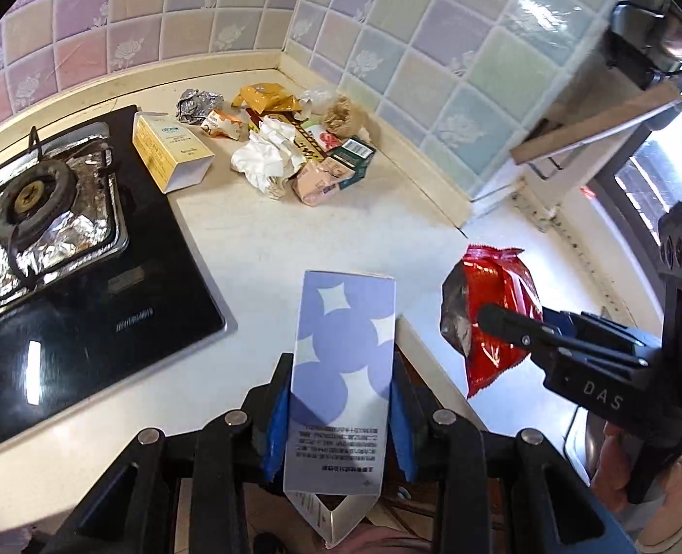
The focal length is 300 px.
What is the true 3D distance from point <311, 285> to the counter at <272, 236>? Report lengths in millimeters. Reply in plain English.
The counter at <272, 236> lies at a distance from point <311, 285> of about 215 millimeters.
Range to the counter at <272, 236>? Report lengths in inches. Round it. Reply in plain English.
From where the picture was taken, the counter at <272, 236> is about 12 inches away.
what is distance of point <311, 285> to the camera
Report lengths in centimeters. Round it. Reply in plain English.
From the viewpoint of this photo, point <311, 285> is 11 centimeters away.
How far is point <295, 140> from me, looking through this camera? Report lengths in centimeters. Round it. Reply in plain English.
Point <295, 140> appears at a camera distance of 36 centimeters.
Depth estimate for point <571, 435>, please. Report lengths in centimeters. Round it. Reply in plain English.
Point <571, 435> sits 30 centimeters from the camera.
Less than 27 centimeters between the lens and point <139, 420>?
yes
